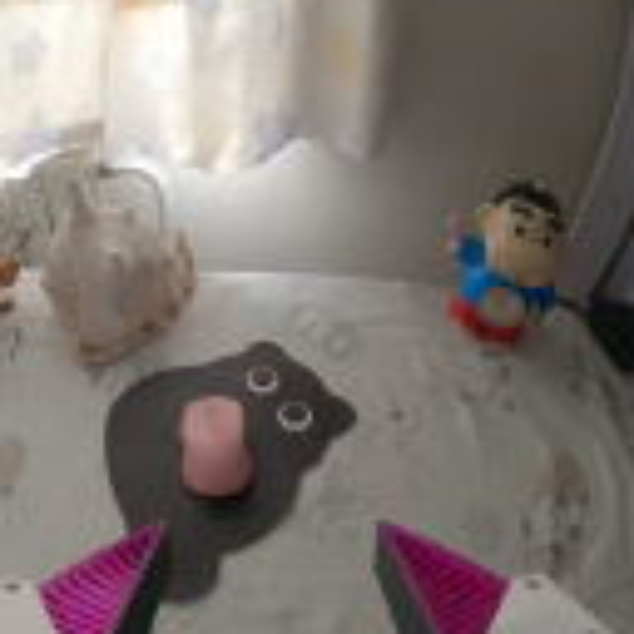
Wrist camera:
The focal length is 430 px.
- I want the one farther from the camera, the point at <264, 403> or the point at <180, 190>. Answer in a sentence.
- Seen from the camera, of the point at <264, 403> and the point at <180, 190> the further one is the point at <180, 190>.
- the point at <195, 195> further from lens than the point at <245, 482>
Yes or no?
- yes
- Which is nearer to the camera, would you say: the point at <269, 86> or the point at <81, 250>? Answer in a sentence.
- The nearer to the camera, of the point at <269, 86> and the point at <81, 250>, is the point at <81, 250>.
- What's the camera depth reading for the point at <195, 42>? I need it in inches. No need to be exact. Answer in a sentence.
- The point at <195, 42> lies at roughly 19 inches from the camera.
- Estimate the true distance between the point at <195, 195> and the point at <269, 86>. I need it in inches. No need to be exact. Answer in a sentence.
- The actual distance between the point at <195, 195> and the point at <269, 86> is close to 12 inches.
